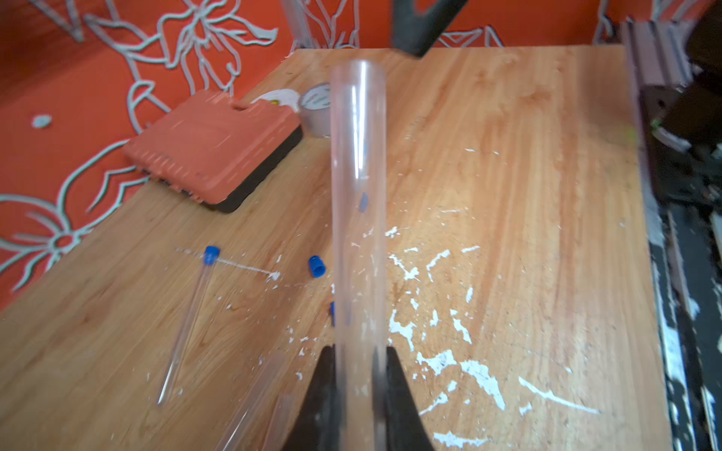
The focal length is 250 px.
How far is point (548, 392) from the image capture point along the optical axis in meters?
0.190

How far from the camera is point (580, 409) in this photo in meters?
0.182

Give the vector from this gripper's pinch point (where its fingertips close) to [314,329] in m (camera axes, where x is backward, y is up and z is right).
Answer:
(-0.157, -0.053, -0.051)

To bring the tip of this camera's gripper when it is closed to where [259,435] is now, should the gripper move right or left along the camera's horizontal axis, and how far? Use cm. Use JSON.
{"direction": "left", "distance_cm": 8.8}

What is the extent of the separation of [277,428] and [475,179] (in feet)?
1.042

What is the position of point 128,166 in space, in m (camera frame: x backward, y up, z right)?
(-0.466, 0.089, -0.438)

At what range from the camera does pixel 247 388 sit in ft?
0.763

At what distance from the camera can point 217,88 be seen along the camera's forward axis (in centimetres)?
57.7

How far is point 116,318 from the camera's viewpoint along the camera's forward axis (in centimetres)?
30.6

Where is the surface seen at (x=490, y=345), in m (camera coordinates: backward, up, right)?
(-0.214, -0.102, 0.106)

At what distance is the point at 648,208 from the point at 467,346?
0.233m

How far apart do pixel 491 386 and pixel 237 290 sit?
270 mm

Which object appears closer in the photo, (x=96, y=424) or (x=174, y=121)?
(x=96, y=424)

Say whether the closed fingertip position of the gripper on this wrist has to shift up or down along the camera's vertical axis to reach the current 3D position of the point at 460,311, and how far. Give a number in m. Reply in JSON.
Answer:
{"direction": "down", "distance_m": 0.030}

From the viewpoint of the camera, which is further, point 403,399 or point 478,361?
point 478,361

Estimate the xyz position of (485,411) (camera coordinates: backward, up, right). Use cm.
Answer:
(-19.1, -13.7, 9.1)

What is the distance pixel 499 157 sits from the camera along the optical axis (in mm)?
333

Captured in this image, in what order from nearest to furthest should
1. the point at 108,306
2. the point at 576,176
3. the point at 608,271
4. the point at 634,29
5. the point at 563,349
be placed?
the point at 563,349
the point at 608,271
the point at 576,176
the point at 108,306
the point at 634,29

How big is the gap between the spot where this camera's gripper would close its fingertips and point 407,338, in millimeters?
150

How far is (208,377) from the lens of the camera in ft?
0.805

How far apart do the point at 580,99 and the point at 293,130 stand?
1.419 ft

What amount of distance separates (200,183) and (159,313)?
6.12 inches

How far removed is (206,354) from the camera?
0.847 ft

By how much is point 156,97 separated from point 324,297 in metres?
0.508

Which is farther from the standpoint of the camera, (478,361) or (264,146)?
(264,146)

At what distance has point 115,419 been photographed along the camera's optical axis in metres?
0.240

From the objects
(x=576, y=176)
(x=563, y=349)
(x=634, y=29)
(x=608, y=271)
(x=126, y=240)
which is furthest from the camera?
(x=634, y=29)
